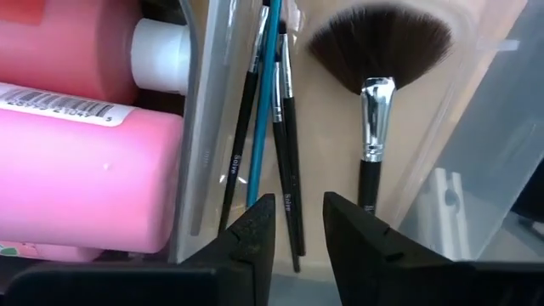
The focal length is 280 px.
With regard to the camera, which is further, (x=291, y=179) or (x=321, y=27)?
(x=291, y=179)

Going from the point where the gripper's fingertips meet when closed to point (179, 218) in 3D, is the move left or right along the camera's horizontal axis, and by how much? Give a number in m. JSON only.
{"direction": "left", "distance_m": 0.039}

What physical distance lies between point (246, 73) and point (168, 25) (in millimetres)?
48

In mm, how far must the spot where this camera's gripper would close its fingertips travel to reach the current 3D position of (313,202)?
67

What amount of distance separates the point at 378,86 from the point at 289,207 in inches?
3.37

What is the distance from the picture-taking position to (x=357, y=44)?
0.13 metres

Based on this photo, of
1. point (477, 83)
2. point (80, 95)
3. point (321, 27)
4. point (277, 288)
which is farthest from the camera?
point (277, 288)

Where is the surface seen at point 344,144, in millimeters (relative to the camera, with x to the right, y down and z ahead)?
(41, -7, 159)

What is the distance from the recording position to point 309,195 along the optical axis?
171 mm

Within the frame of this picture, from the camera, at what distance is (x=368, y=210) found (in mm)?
166

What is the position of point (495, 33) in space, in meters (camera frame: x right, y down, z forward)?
(0.121, -0.066, 0.148)

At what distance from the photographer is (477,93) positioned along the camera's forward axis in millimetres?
161

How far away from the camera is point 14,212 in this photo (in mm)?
76

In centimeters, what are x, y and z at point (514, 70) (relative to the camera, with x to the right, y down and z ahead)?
(13.8, -4.9, 15.7)

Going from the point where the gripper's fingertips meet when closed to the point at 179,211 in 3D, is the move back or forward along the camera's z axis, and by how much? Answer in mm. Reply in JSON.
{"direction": "back", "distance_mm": 28}

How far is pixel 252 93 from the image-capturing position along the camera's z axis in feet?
0.47

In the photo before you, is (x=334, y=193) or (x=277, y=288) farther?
(x=277, y=288)

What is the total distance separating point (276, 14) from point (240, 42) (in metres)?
0.02

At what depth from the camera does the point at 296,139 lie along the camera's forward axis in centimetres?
15.3

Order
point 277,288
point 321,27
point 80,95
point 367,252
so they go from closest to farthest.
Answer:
point 367,252 → point 80,95 → point 321,27 → point 277,288

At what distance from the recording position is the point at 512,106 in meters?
0.17

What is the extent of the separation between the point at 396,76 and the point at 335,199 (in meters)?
0.08

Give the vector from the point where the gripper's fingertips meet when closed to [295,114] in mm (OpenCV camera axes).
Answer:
(1, -42, 41)

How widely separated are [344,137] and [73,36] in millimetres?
129

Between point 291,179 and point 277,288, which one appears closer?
point 291,179

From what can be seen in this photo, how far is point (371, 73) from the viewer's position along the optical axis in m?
0.13

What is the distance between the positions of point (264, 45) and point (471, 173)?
15.8cm
